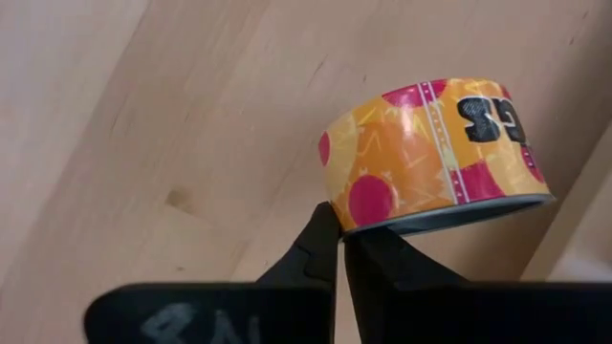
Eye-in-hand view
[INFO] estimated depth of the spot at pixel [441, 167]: 7.6 centimetres.
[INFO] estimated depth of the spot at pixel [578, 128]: 19.8 centimetres.
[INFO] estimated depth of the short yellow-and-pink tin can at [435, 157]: 7.7 centimetres.
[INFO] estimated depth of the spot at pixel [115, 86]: 14.4 centimetres.
